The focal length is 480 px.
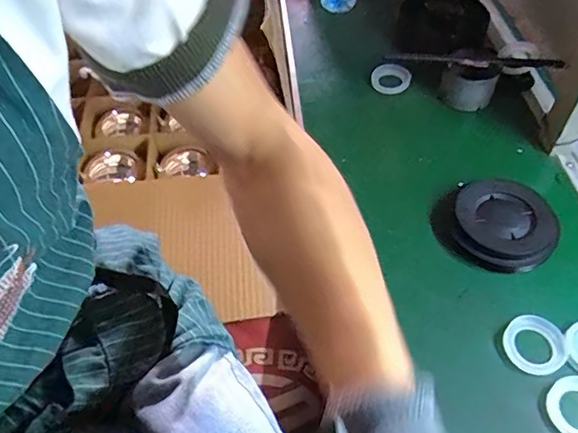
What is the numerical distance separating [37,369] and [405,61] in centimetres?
62.5

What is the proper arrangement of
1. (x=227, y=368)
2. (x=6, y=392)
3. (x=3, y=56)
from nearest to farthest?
(x=3, y=56) < (x=6, y=392) < (x=227, y=368)

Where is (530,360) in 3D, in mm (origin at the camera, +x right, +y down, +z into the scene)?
(237, 142, 464)

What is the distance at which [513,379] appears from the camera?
0.461 meters

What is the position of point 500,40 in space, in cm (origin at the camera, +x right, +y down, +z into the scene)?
(35.0, -29.1, 80.2)

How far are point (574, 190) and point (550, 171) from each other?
36mm

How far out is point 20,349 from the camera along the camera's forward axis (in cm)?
30.6

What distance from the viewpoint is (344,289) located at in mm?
249

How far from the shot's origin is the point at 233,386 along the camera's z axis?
0.395 meters

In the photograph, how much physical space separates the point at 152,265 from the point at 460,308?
322 mm

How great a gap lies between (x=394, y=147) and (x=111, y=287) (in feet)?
1.693

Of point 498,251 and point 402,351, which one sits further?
point 498,251

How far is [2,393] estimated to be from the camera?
28.7 cm

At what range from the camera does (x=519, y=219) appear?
1.789 ft

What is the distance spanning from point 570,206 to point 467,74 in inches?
8.66

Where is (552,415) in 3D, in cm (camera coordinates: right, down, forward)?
(24.2, 18.3, 43.2)

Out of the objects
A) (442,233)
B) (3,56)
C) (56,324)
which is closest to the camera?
(3,56)

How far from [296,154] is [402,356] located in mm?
137

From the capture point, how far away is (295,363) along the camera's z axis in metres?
0.542

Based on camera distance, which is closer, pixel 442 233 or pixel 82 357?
pixel 82 357

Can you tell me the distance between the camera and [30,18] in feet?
0.648

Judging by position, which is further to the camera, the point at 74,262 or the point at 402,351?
the point at 74,262

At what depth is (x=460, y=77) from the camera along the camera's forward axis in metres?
0.670
